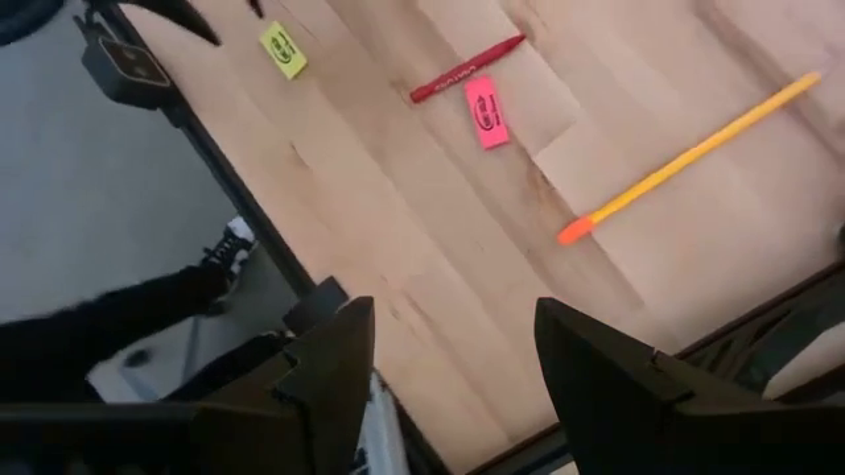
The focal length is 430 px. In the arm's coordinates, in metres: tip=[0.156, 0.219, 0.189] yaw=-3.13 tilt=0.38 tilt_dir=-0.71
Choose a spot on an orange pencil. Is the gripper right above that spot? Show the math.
Orange pencil: at (687, 160)
Spot straight below the gripper: (517, 236)
Error right in the image: about 0.104 m
Error up in the image: about 0.052 m
Image right, in the arm's axes = (cos(yaw), sin(yaw)) = (cos(-3.13), sin(-3.13)) = (-1.000, -0.012)
Image up, in the arm's axes = (-sin(yaw), cos(yaw)) = (0.012, -1.000)
Move = error right * image right + error up * image up = 0.104 * (-1.000, -0.012) + 0.052 * (0.012, -1.000) = (-0.103, -0.053) m
New position = tip + move = (0.156, 0.219) + (-0.103, -0.053) = (0.053, 0.166) m
Length of the move = sqrt((-0.103)^2 + (-0.053)^2) = 0.116 m
Lined up (within 0.02 m)? 0.116 >= 0.02, so no
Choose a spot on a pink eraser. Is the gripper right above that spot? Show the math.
Pink eraser: at (487, 110)
Spot straight below the gripper: (517, 236)
Error right in the image: about -0.022 m
Error up in the image: about 0.088 m
Image right, in the arm's axes = (cos(yaw), sin(yaw)) = (cos(-3.13), sin(-3.13)) = (-1.000, -0.012)
Image up, in the arm's axes = (-sin(yaw), cos(yaw)) = (0.012, -1.000)
Move = error right * image right + error up * image up = -0.022 * (-1.000, -0.012) + 0.088 * (0.012, -1.000) = (0.023, -0.088) m
New position = tip + move = (0.156, 0.219) + (0.023, -0.088) = (0.179, 0.131) m
Length of the move = sqrt(0.023^2 + (-0.088)^2) = 0.091 m
Lined up (within 0.02 m)? 0.091 >= 0.02, so no
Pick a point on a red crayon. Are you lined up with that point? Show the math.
Red crayon: at (466, 69)
Spot straight below the gripper: (517, 236)
Error right in the image: about -0.038 m
Error up in the image: about 0.116 m
Image right, in the arm's axes = (cos(yaw), sin(yaw)) = (cos(-3.13), sin(-3.13)) = (-1.000, -0.012)
Image up, in the arm's axes = (-sin(yaw), cos(yaw)) = (0.012, -1.000)
Move = error right * image right + error up * image up = -0.038 * (-1.000, -0.012) + 0.116 * (0.012, -1.000) = (0.039, -0.116) m
New position = tip + move = (0.156, 0.219) + (0.039, -0.116) = (0.195, 0.103) m
Length of the move = sqrt(0.039^2 + (-0.116)^2) = 0.122 m
Lined up (within 0.02 m)? 0.122 >= 0.02, so no
